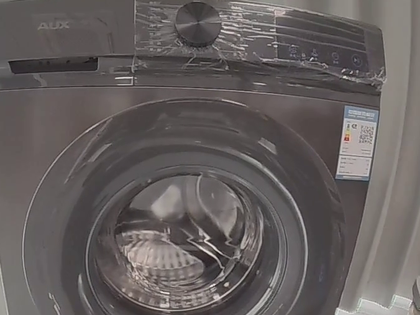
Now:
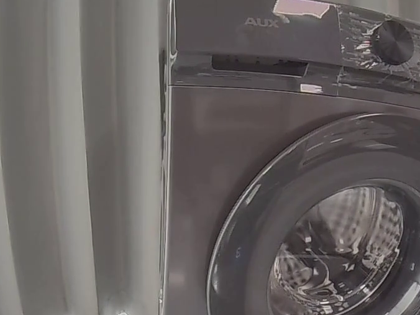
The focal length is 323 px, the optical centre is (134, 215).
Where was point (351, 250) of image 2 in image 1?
[198, 240]
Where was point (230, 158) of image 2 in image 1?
[36, 153]
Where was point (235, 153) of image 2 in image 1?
[40, 148]
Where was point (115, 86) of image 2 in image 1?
hidden
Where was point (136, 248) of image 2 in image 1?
hidden
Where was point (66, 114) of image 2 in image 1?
out of view
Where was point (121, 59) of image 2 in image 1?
hidden
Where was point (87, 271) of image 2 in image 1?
out of view
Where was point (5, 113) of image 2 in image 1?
out of view
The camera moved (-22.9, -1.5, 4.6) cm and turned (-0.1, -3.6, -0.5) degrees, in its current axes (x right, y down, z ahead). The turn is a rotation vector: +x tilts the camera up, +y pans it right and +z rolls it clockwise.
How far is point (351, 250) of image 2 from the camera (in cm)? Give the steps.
Same point in image 1: (198, 240)
Lens distortion: too large to triangulate
Depth ≈ 50.0 cm
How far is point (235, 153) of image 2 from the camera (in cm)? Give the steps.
Same point in image 1: (40, 148)
Lens distortion: too large to triangulate
Depth ≈ 39.3 cm
